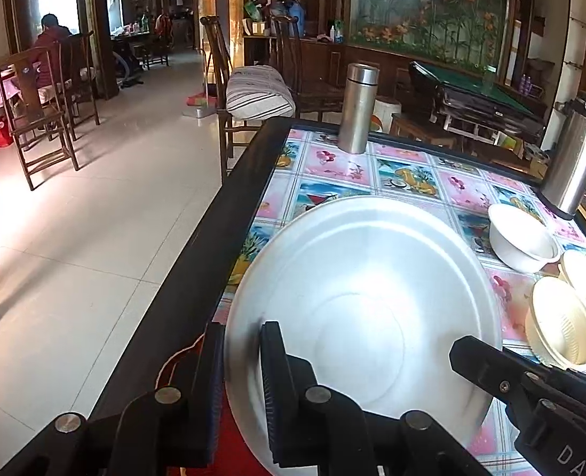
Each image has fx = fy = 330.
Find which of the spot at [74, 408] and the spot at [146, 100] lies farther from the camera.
The spot at [146, 100] lies farther out.

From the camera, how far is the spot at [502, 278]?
It's roughly 0.43 meters from the lens.

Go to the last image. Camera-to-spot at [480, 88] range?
It's about 1.90 meters away.

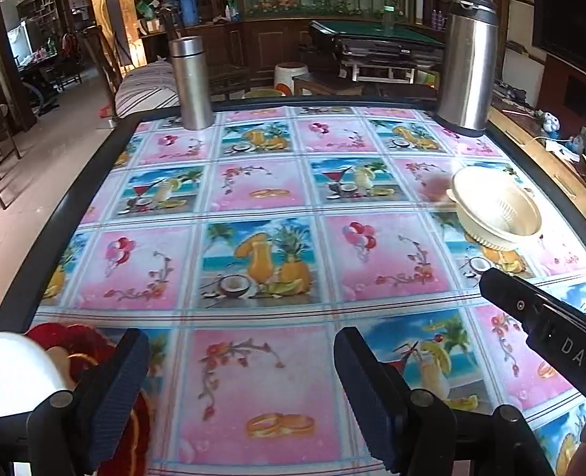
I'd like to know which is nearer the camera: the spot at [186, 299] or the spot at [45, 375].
The spot at [45, 375] is the nearer one.

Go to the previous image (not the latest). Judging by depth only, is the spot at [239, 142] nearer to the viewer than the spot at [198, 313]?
no

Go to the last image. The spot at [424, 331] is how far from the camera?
About 0.29 meters from the camera.

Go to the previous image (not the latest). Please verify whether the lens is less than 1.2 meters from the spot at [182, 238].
no

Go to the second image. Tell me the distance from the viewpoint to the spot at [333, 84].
Roughly 1.79 meters.

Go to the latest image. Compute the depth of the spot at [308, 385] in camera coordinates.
Roughly 0.25 meters.

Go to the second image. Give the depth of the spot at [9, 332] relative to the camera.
Roughly 0.26 meters.

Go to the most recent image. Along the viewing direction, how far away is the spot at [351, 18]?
2.86 meters from the camera.

